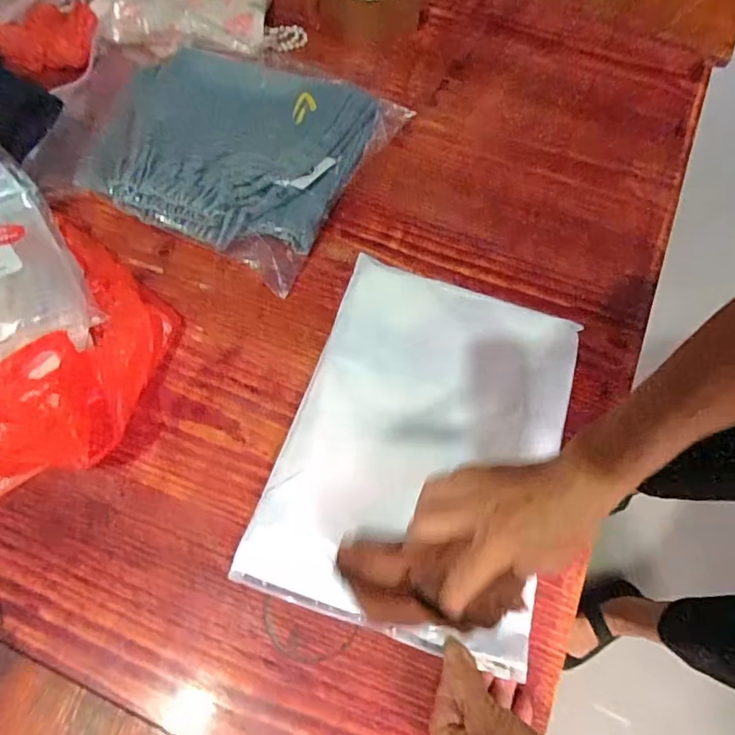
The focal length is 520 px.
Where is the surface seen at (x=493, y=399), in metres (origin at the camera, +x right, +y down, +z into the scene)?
(0.113, 0.029, 0.470)

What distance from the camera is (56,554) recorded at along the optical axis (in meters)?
0.413

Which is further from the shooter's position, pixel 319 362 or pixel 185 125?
pixel 185 125

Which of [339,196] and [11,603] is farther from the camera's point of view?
[339,196]

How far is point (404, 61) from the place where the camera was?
0.652m

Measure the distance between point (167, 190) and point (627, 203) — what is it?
19.48 inches

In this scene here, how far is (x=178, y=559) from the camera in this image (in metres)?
0.417

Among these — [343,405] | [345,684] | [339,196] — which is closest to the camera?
[345,684]

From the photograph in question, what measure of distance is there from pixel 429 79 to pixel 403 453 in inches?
18.77

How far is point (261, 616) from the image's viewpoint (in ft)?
1.322

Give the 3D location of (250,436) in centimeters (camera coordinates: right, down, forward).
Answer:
(-10.2, 6.0, 45.9)

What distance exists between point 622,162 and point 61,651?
0.731 m

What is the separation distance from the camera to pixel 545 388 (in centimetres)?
47.0

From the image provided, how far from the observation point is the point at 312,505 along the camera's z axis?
423 millimetres

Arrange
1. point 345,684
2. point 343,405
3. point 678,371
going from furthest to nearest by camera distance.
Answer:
point 343,405 → point 345,684 → point 678,371

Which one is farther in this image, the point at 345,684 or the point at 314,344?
the point at 314,344

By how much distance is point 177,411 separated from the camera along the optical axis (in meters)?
0.467

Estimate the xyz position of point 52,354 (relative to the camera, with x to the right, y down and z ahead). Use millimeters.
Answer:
(-269, -11, 448)

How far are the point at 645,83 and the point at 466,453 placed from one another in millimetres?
561

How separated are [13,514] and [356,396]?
29.2 centimetres

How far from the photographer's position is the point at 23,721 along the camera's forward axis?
0.371m

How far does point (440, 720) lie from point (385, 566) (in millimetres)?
114

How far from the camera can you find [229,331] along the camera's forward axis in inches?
19.71
